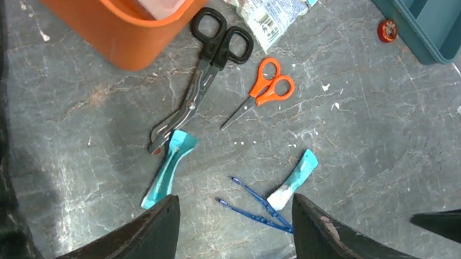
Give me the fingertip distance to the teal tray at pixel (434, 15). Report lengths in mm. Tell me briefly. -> 416mm, roughly.
